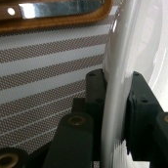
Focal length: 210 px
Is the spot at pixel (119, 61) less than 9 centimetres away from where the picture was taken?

Yes

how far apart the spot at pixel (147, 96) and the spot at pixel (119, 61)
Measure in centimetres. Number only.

2.0

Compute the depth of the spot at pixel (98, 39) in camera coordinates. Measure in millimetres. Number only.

247

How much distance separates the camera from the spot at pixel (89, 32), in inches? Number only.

9.5

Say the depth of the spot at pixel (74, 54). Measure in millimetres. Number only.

228

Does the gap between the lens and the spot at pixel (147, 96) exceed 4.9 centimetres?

Yes

